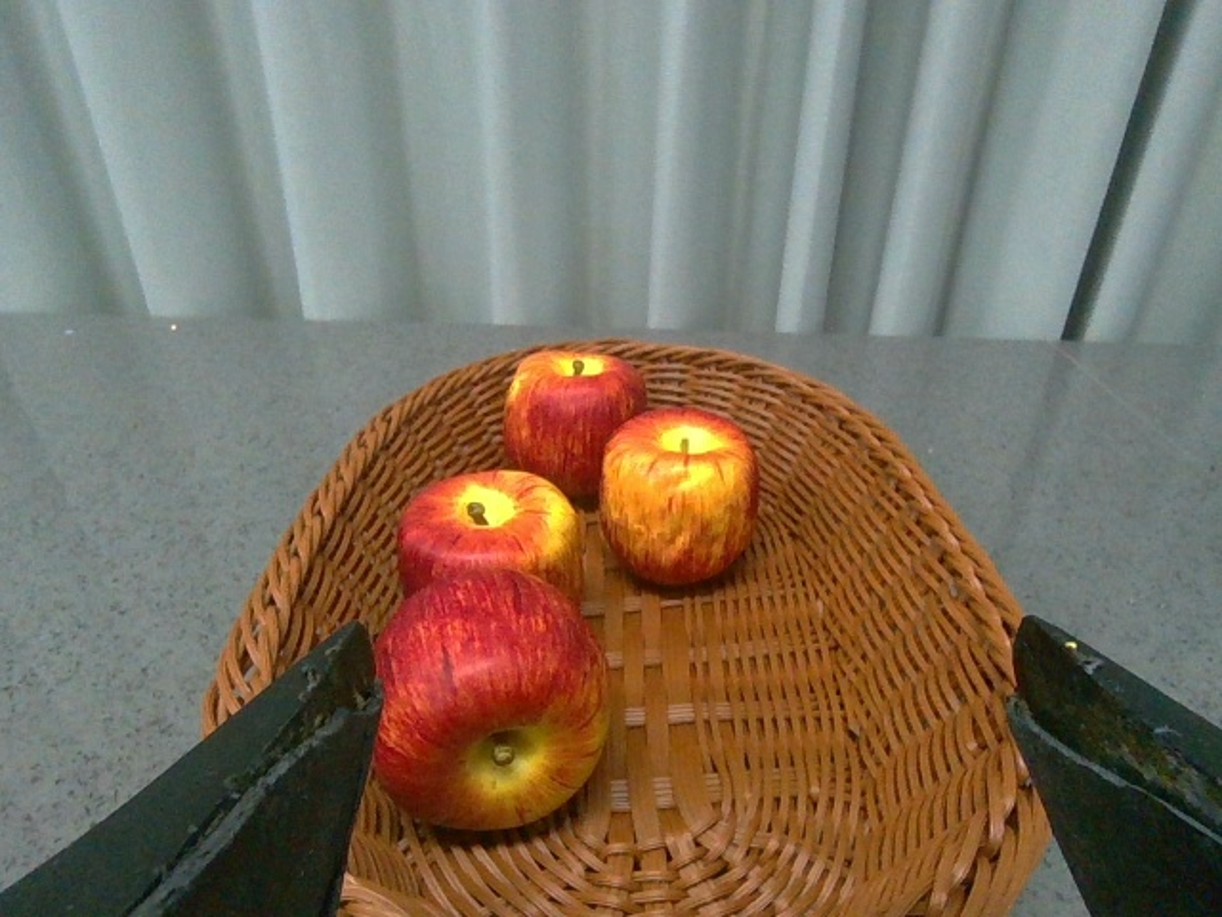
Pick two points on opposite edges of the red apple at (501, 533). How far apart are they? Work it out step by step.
Physical size ≈ 6.4 cm
Edges: (400, 529), (581, 537)
Size in the image = sqrt((581 - 400)^2 + (537 - 529)^2) = 181 px
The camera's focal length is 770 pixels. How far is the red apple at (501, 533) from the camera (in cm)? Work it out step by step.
Distance = focal length * physical size / size in the image = 770 * 6.4 / 181 = 27.2 cm
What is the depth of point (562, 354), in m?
0.38
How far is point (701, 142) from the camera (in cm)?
58.8
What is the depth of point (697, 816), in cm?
23.7
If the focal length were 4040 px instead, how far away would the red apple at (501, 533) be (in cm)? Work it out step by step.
Distance = focal length * physical size / size in the image = 4040 * 6.4 / 181 = 142.9 cm
